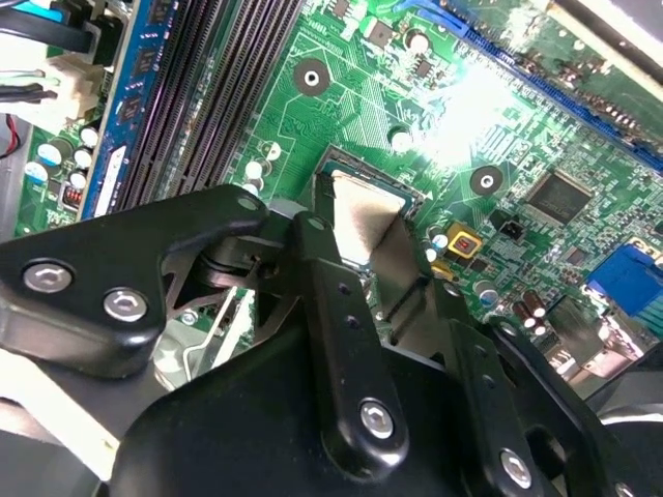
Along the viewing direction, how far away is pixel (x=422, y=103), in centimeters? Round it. 14 cm
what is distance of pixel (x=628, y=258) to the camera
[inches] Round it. 7 in
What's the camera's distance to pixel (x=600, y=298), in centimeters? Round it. 18 cm
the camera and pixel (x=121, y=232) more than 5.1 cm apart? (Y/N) Y
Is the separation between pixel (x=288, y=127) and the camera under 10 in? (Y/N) Y
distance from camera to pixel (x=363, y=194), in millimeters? 152 mm
